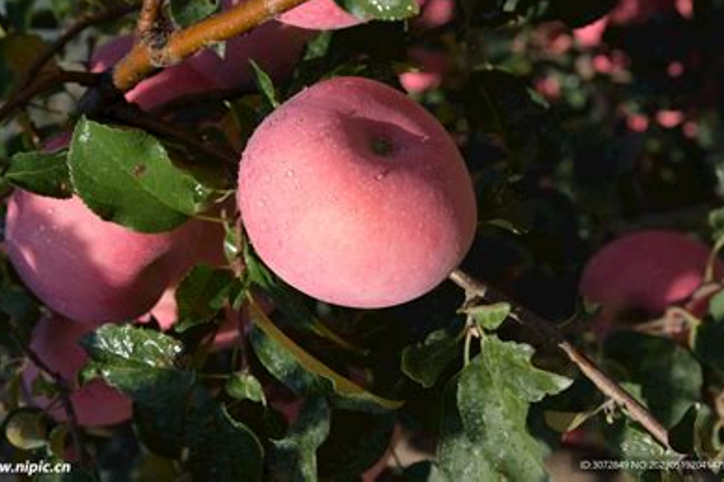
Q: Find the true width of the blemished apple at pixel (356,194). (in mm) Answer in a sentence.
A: The blemished apple at pixel (356,194) is approximately 80 mm in width.
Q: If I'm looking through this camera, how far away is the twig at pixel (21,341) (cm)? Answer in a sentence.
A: The camera is separated from the twig at pixel (21,341) by 60.9 cm.
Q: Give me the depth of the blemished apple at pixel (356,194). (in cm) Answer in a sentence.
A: The blemished apple at pixel (356,194) has a depth from the camera of 50.1 cm.
